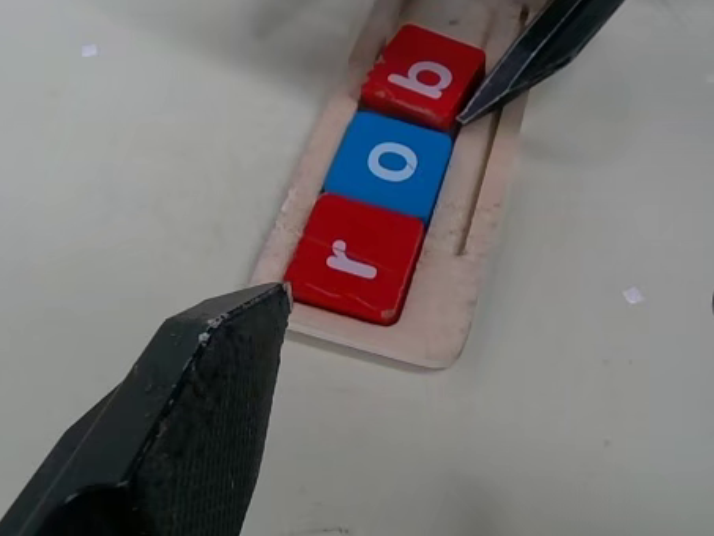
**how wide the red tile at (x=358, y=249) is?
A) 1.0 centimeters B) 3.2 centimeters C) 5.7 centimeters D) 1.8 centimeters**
B

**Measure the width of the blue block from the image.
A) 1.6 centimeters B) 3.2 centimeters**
B

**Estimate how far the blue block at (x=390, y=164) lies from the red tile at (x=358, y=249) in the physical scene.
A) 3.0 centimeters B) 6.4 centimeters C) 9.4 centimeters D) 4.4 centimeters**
A

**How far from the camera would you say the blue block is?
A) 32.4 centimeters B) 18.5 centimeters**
B

